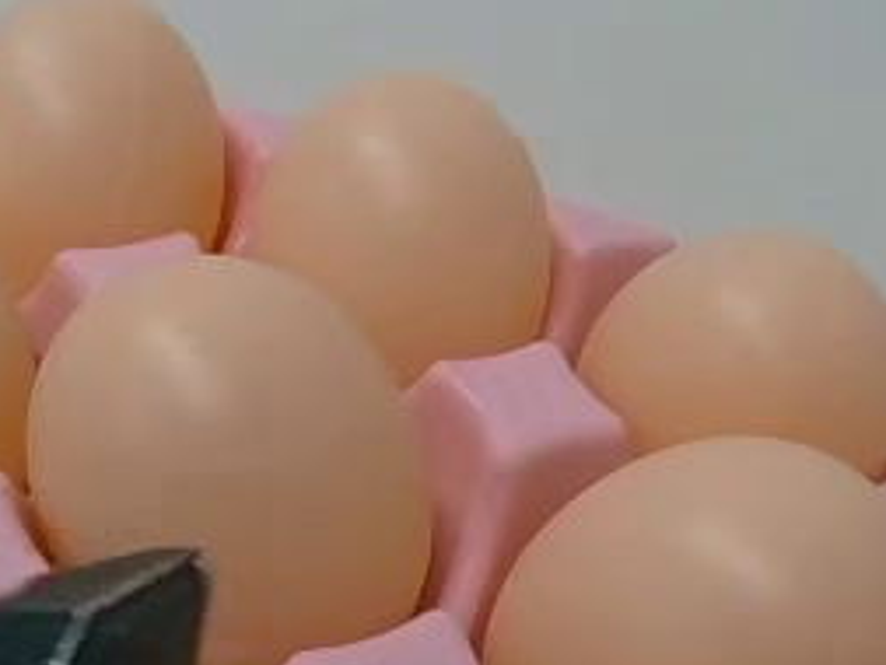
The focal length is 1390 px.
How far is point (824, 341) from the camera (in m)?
0.163
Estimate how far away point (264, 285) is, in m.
0.142
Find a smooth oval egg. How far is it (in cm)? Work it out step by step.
Position in the image: (211, 414)
Edges: (52, 527), (401, 401)
Size in pixels = √((401 − 52)² + (527 − 401)²) = 371 px
Physical size ≈ 3.7 cm
Depth = focal length × physical size ÷ size in pixels = 1390 × 3.7 ÷ 371 = 13.9 cm
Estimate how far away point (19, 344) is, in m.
0.148
